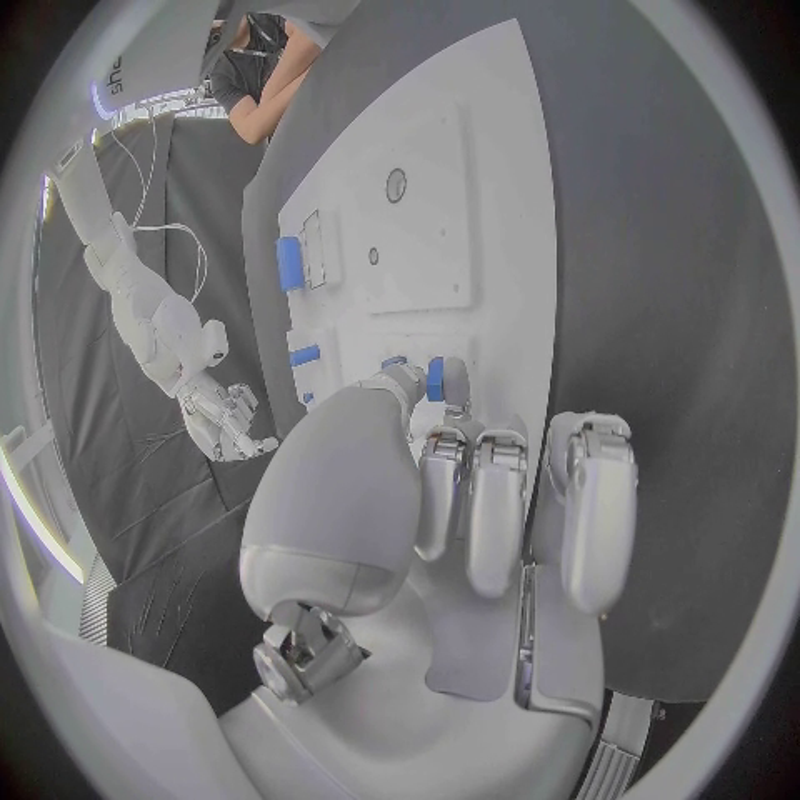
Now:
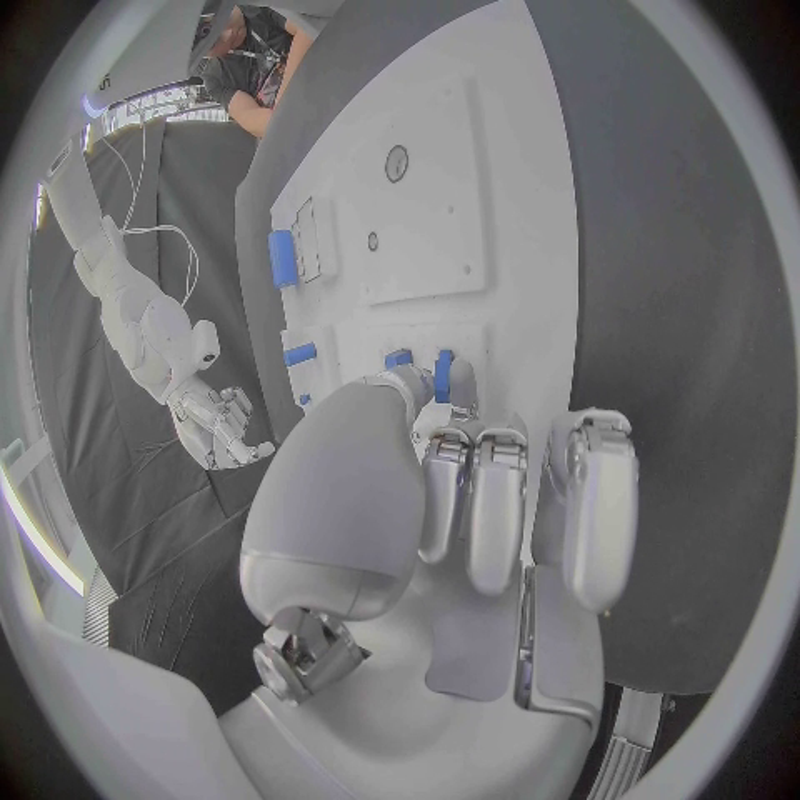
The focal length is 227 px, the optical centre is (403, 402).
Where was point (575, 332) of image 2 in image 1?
[552, 346]
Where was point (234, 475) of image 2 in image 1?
[237, 468]
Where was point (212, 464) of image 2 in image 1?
[219, 456]
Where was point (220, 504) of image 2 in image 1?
[221, 496]
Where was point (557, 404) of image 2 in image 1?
[536, 411]
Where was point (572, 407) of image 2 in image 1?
[550, 414]
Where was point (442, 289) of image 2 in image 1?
[434, 304]
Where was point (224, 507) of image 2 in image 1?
[225, 500]
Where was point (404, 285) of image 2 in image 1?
[400, 299]
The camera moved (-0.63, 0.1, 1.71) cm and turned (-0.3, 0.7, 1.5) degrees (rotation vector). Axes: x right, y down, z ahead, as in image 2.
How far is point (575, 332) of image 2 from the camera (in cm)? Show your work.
In image 1: (552, 346)
Lens distortion: too large to triangulate
Depth: about 9.7 cm
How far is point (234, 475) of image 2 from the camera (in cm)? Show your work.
In image 1: (237, 468)
Lens distortion: too large to triangulate
Depth: about 113.5 cm
